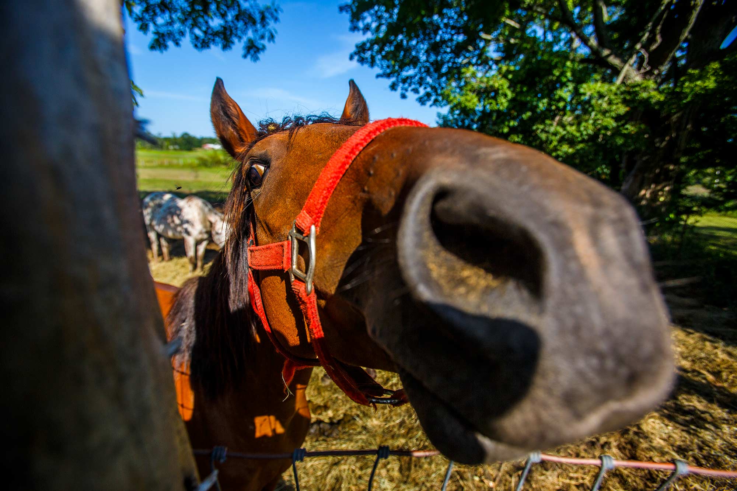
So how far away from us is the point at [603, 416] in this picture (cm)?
22.0 cm.
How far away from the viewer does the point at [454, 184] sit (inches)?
9.7 in.
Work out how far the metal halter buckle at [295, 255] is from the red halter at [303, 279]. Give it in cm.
2.6 cm.
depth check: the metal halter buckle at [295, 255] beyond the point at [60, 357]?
Yes.
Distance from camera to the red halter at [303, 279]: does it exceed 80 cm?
No.
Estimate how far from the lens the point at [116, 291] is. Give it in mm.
172 mm.
